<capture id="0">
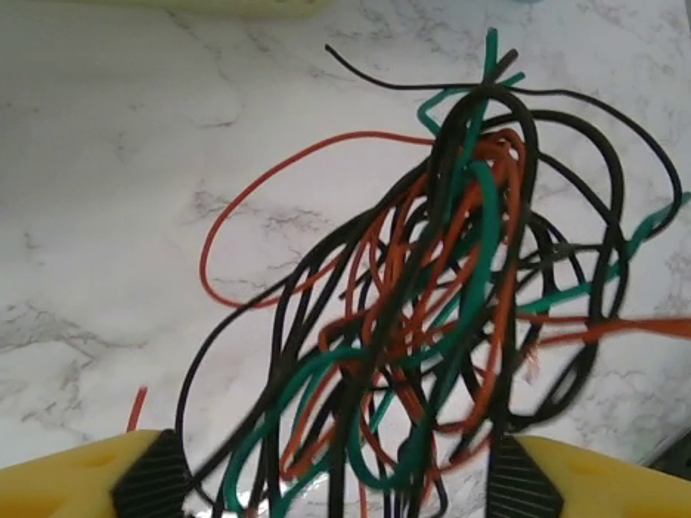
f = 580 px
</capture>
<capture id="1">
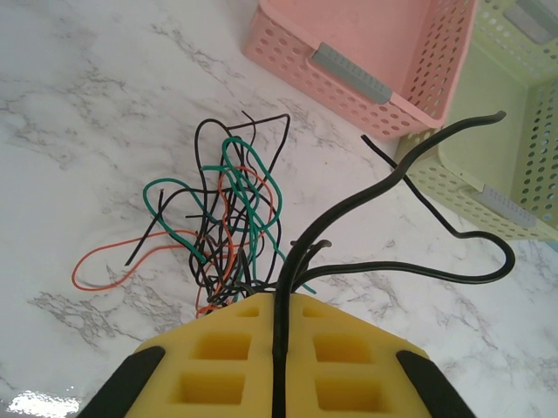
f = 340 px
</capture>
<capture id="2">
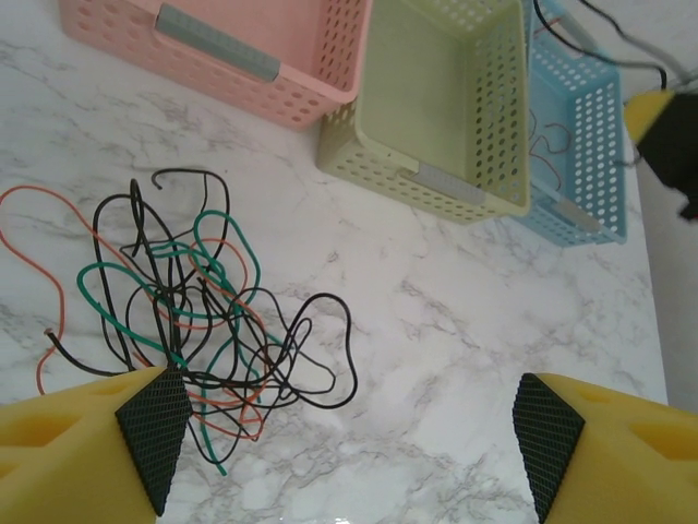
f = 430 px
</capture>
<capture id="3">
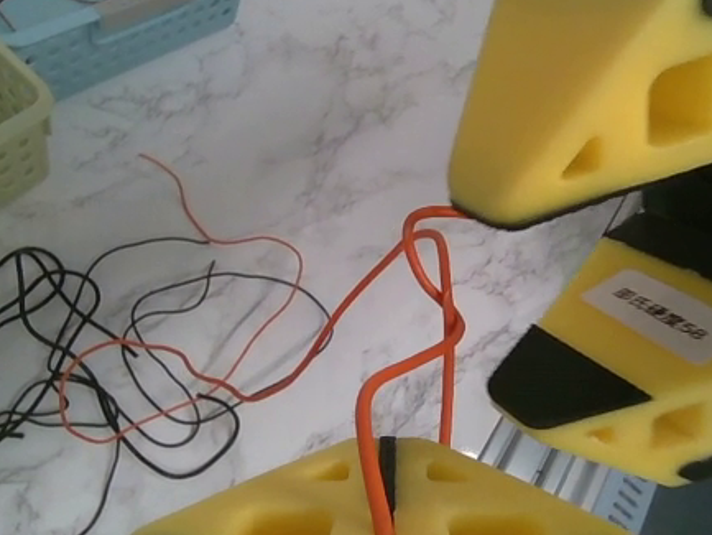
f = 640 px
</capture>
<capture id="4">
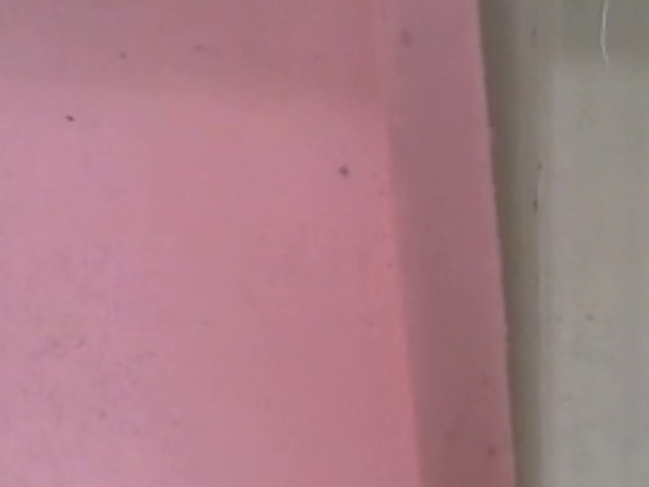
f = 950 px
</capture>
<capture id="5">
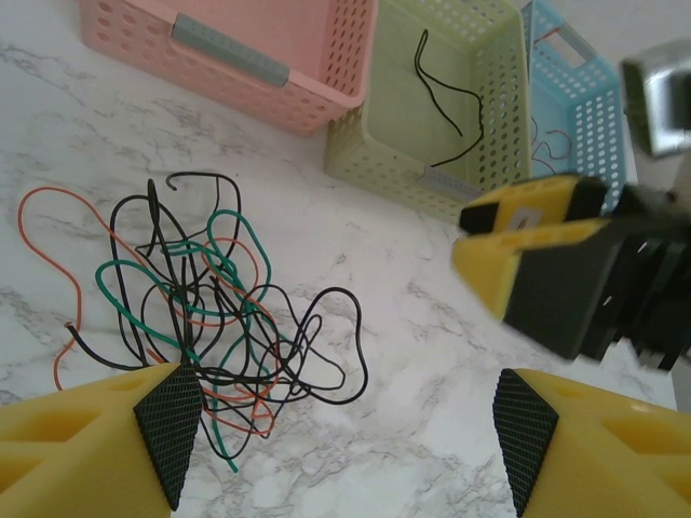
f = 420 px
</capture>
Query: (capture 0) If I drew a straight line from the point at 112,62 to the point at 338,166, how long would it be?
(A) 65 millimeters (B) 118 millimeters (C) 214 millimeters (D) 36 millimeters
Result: (B) 118 millimeters
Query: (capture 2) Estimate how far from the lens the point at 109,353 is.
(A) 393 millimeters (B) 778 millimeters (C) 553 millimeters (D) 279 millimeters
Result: (D) 279 millimeters
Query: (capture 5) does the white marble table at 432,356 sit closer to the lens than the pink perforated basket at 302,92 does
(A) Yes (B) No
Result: (B) No
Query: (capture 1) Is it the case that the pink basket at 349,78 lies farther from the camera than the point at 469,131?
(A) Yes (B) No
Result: (B) No
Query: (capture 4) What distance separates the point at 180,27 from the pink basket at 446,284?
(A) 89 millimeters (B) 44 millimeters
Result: (A) 89 millimeters
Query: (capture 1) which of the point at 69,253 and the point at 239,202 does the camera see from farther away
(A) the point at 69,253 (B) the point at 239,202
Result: (B) the point at 239,202
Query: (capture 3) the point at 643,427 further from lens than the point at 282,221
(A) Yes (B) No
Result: (B) No
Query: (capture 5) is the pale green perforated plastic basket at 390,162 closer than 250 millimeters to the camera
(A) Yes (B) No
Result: (B) No
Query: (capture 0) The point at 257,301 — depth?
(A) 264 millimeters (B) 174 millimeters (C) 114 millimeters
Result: (A) 264 millimeters
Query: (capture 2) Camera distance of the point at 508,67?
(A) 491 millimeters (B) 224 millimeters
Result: (A) 491 millimeters
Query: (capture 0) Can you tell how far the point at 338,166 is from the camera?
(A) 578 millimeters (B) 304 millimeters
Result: (B) 304 millimeters
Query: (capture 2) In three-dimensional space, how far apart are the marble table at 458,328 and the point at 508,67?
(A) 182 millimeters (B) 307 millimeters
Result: (B) 307 millimeters
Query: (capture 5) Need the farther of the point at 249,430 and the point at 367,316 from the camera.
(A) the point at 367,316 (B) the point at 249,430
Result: (A) the point at 367,316
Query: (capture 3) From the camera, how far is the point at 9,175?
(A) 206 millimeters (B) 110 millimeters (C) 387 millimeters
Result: (C) 387 millimeters
